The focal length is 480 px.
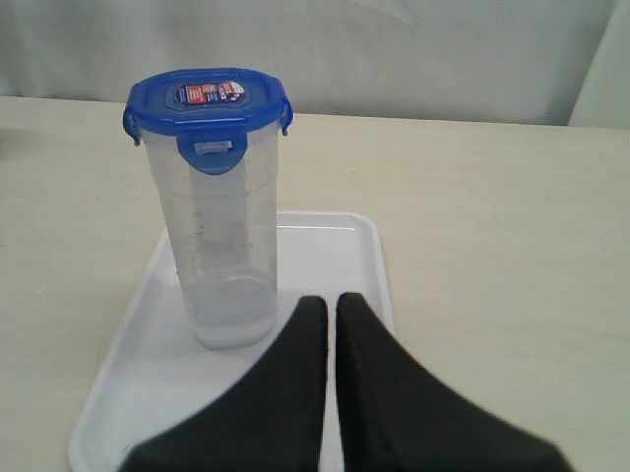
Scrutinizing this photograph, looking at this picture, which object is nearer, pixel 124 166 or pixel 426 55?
pixel 124 166

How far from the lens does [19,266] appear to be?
1.370 ft

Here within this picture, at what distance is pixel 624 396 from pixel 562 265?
13.6cm

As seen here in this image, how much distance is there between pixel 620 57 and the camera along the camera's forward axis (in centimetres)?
62.1

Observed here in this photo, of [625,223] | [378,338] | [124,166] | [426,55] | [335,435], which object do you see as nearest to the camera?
[378,338]

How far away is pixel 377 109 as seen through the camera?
2.350 ft

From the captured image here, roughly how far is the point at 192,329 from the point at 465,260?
0.243m

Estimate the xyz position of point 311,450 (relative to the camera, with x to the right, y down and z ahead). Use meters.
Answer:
(0.000, 0.027, 0.056)

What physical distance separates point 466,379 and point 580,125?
50.3 cm

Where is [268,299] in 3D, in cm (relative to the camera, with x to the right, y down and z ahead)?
(-3.2, 6.0, 34.7)

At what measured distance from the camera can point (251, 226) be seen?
0.294 meters

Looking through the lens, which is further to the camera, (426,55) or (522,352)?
(426,55)

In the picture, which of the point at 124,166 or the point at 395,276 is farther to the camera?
the point at 124,166

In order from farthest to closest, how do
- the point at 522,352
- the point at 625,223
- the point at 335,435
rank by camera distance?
1. the point at 625,223
2. the point at 522,352
3. the point at 335,435

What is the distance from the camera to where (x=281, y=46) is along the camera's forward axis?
674 millimetres

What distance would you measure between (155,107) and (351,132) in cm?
43.8

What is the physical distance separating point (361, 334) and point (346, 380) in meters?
0.011

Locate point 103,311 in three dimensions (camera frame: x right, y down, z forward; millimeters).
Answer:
(-162, 74, 379)

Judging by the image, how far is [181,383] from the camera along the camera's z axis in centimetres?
32.9

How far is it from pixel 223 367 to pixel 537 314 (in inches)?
9.64

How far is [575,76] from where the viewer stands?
25.75 inches

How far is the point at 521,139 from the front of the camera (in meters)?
0.656

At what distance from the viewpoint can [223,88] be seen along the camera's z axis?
0.274 m
